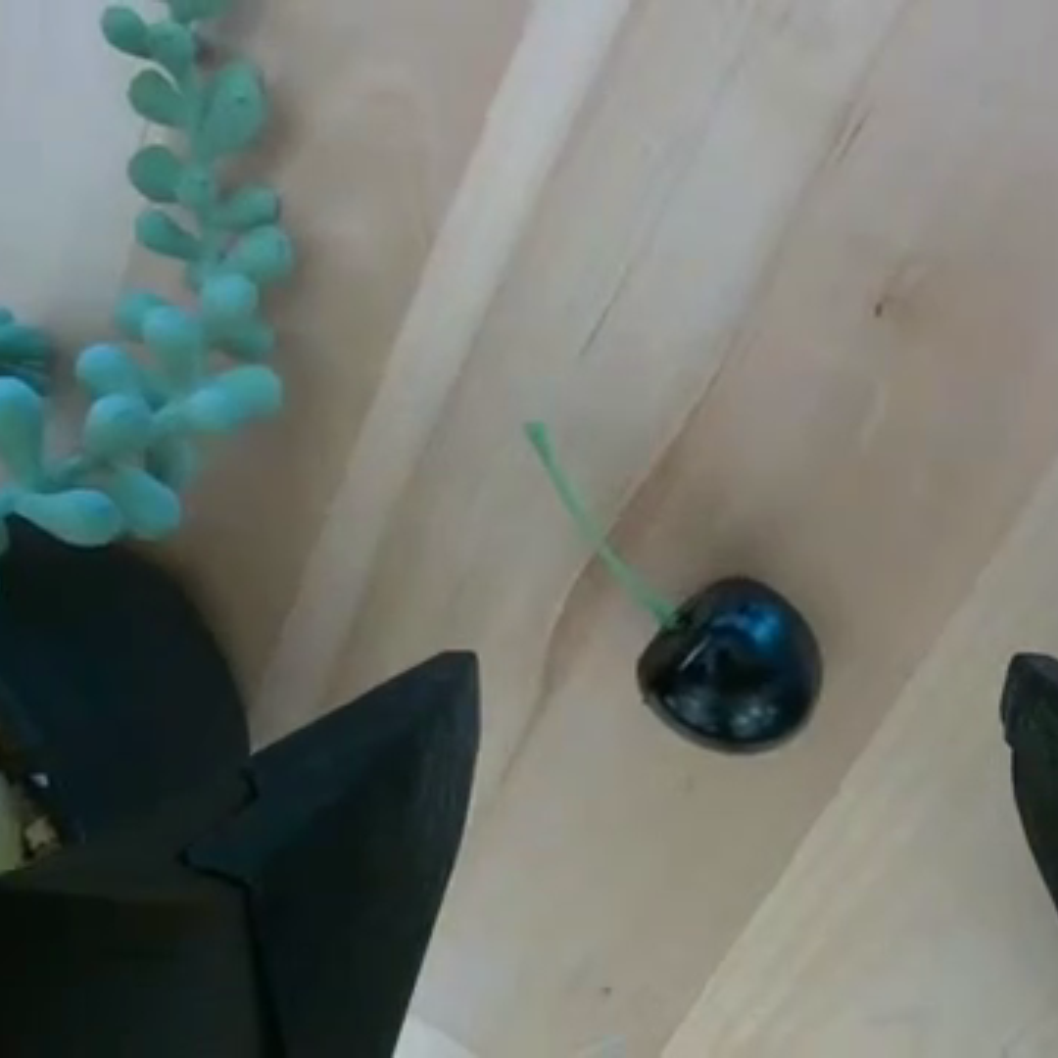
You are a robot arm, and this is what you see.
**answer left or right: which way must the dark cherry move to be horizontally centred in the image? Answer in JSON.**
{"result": "left"}

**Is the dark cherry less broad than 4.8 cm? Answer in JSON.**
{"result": true}

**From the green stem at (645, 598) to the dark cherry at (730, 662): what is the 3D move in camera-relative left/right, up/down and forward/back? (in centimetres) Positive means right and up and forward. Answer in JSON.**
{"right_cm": 1.2, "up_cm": -0.8, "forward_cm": -1.6}

